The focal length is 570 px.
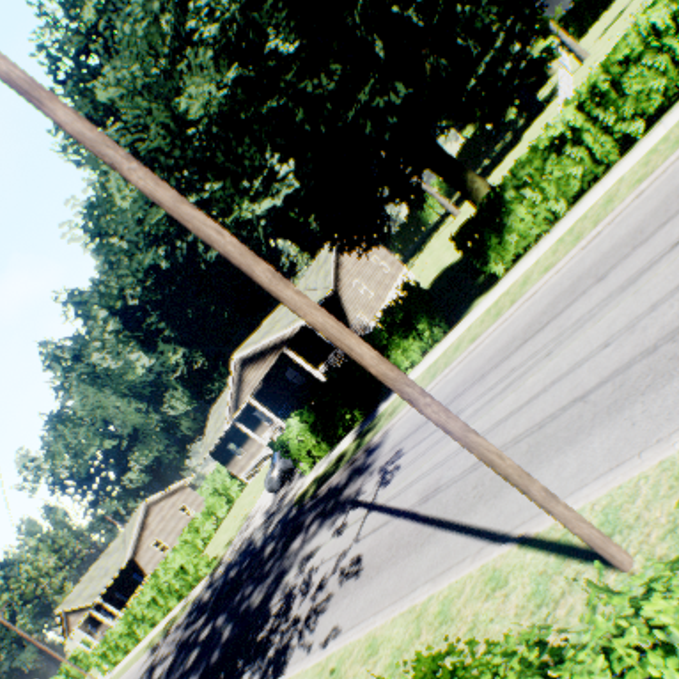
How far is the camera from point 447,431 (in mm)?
5020

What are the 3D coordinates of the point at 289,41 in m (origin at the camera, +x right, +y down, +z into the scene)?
(-1.15, -6.60, 14.20)

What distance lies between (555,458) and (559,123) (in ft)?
38.1

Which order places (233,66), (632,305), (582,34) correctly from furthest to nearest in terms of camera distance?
1. (582,34)
2. (233,66)
3. (632,305)

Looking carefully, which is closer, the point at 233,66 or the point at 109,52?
the point at 233,66

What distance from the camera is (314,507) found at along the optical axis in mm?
19202

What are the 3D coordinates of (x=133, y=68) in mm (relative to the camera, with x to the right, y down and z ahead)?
(-4808, -6126, 14341)

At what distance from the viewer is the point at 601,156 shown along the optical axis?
16.3 meters

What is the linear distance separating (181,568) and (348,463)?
19664mm

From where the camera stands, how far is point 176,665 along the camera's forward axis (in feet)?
68.1

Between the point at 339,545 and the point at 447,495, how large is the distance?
4628 millimetres

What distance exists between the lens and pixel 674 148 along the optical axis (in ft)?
42.5

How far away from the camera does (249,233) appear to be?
49.5 ft

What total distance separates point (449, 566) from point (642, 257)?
21.1ft

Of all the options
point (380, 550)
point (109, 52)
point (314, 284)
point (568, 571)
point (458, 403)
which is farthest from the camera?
point (109, 52)

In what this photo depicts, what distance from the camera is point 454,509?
9519 millimetres

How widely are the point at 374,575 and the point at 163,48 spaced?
1410 cm

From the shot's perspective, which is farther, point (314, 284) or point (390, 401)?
point (314, 284)

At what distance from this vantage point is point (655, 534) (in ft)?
17.0

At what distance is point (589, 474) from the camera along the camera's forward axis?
699 cm

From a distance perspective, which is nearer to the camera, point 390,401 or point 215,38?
point 215,38

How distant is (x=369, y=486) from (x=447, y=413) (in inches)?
417

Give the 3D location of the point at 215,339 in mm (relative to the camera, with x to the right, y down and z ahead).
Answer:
(-13745, 506, 63171)
